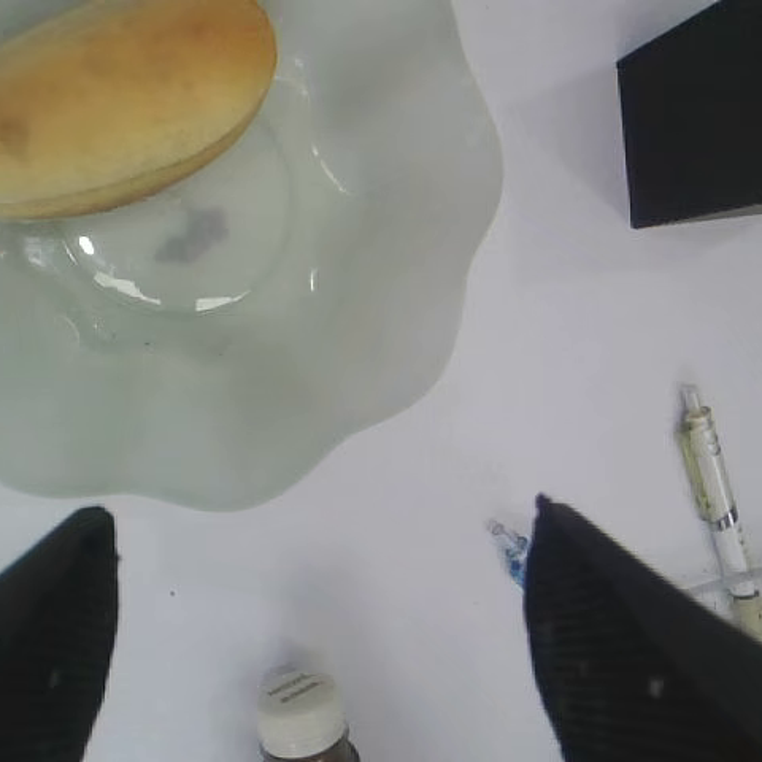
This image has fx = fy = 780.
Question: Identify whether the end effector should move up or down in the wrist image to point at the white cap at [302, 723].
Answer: down

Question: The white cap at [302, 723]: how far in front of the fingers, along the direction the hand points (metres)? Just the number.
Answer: 0.111

